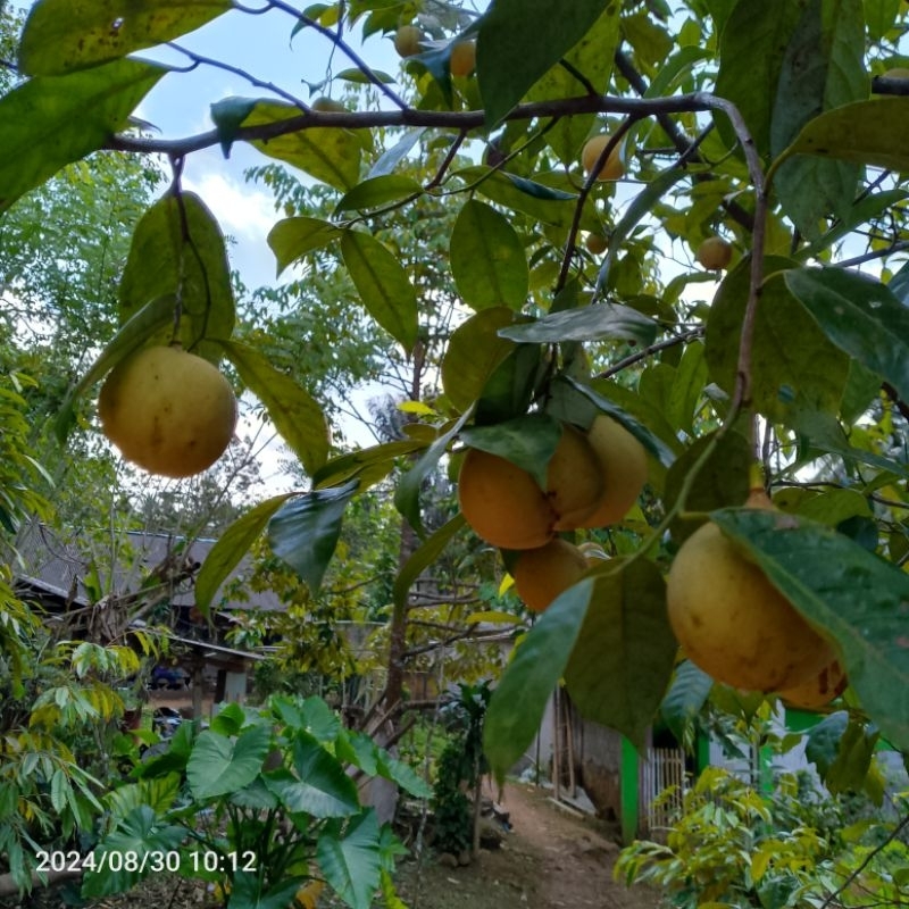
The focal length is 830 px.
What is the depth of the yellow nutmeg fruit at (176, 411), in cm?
48.4
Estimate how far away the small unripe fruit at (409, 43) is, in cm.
136.2
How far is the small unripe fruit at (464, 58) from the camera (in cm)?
95.0
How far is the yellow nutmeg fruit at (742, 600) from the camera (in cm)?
29.2
